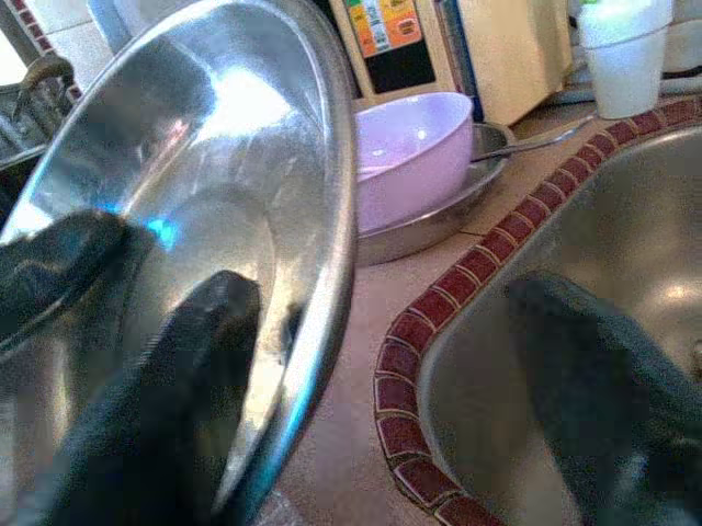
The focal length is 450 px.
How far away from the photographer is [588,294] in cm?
8.3

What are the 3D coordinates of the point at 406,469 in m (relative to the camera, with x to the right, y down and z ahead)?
(0.018, 0.072, 0.149)

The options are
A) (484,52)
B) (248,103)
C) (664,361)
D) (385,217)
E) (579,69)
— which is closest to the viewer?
(664,361)

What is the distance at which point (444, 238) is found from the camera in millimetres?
266

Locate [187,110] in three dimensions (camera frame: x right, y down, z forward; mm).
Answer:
(-65, -57, 170)

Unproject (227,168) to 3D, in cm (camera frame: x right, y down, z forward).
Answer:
(-4.4, -3.1, 15.5)

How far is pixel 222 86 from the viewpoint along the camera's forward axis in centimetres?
15.5

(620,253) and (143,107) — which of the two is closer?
(143,107)

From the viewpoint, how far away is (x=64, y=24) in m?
0.681

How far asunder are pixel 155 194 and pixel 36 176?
6.0 centimetres

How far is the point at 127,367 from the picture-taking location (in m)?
0.063

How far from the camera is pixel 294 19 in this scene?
0.109 metres

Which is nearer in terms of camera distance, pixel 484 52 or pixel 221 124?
pixel 221 124

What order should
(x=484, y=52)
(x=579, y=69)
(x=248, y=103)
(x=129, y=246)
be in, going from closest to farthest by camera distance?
(x=248, y=103), (x=129, y=246), (x=484, y=52), (x=579, y=69)

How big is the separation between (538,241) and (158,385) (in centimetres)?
24.8

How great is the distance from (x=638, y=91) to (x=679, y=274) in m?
0.142

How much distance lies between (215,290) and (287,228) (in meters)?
0.045

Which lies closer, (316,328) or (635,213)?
(316,328)

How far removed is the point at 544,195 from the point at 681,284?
0.507 ft

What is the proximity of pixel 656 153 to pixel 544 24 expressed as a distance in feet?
0.446

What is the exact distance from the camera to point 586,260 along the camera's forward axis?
0.303 m

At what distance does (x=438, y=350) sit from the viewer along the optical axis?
0.211m

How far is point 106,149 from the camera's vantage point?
18.2 centimetres
